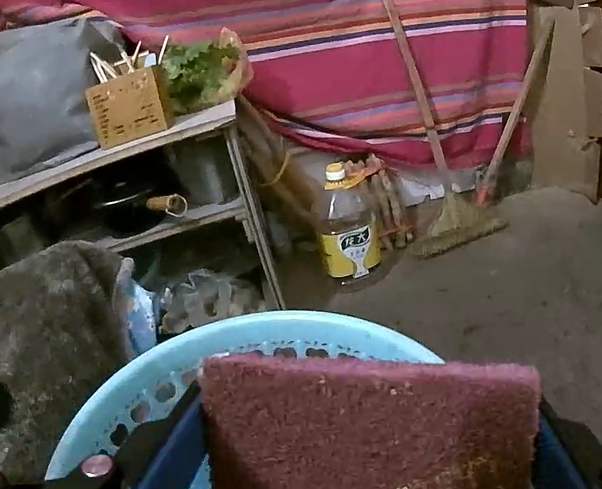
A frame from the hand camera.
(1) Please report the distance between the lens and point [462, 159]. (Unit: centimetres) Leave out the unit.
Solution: 132.5
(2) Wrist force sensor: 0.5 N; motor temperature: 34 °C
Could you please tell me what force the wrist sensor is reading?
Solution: 0.5 N
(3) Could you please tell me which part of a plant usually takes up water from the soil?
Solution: The roots
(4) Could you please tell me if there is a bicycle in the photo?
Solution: No, there isn't.
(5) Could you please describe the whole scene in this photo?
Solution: A light blue plastic basket sits in the foreground, partly hidden by a reddish-brown fuzzy pad. Behind it are a wooden shelf holding leafy greens and a container of sticks, a large clear bottle with a yellow label, and brooms leaning against a striped pink cloth. The floor is dark and bare, and there is brown cardboard on the right.
